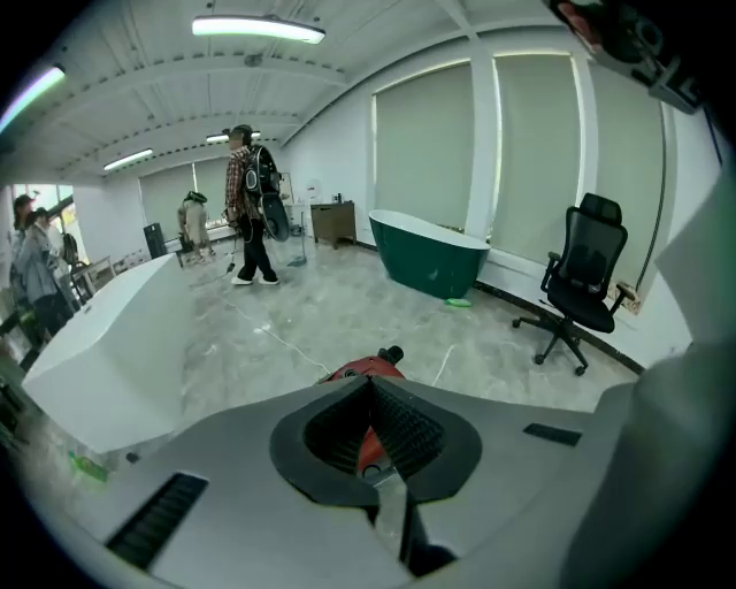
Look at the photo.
Looking through the camera, the green bathtub at (431, 254) is about 1.38 meters away.
Of the vacuum cleaner at (365, 369) and pixel (332, 313), the camera is closer to the vacuum cleaner at (365, 369).
Between pixel (470, 201) and pixel (305, 145), the one that lies farther from the camera is pixel (305, 145).
Measured from the camera, pixel (223, 334) is 1.06 meters away.
Pixel (209, 314) has a depth from the camera of 1.24 meters.
